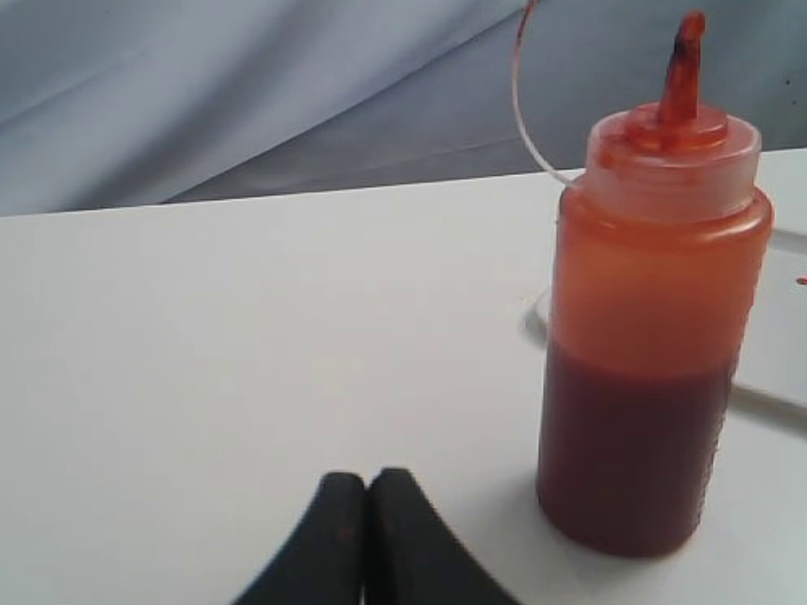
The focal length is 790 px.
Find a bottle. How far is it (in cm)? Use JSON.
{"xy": [663, 220], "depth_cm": 26.7}
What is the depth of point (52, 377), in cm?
49.0
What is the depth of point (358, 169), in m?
1.245
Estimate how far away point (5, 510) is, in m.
0.397
